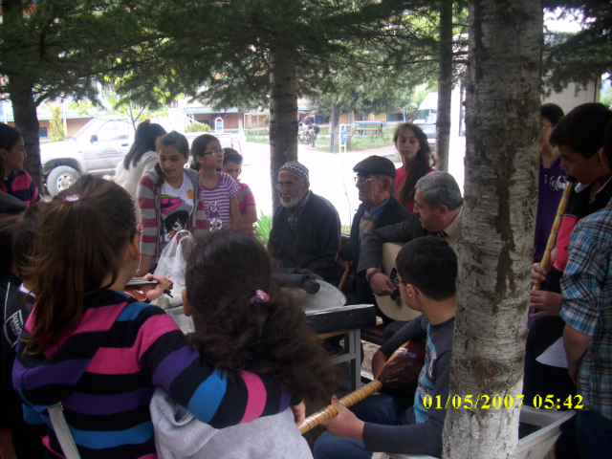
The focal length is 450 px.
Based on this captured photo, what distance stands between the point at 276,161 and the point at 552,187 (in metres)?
2.48

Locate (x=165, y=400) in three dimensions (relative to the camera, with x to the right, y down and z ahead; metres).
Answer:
(-0.35, 0.43, 1.13)

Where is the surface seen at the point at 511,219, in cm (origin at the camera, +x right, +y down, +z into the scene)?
(59, -3, 129)

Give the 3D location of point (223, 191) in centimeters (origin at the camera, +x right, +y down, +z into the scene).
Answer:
(-80, -37, 432)

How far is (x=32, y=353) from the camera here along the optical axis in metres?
1.17

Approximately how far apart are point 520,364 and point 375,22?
3.11 metres

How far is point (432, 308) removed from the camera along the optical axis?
1.89 m

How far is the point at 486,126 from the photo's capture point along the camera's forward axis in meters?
1.26

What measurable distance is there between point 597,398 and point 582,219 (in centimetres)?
66

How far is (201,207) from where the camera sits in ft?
12.7

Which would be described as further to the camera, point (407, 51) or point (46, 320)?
point (407, 51)

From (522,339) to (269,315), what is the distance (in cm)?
81

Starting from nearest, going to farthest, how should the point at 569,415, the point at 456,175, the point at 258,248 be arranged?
the point at 258,248 < the point at 569,415 < the point at 456,175

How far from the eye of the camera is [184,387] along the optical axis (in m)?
1.09

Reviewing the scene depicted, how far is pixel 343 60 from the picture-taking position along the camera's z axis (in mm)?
4898

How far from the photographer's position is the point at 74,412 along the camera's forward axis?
3.86 feet

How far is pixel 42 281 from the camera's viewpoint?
117cm

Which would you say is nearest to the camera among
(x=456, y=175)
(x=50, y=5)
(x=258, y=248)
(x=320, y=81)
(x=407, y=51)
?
(x=258, y=248)

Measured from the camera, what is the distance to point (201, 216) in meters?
3.82

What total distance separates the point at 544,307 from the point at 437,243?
56 centimetres

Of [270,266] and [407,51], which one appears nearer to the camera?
[270,266]

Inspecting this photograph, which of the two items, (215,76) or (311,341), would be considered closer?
(311,341)

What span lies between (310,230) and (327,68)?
75.1 inches
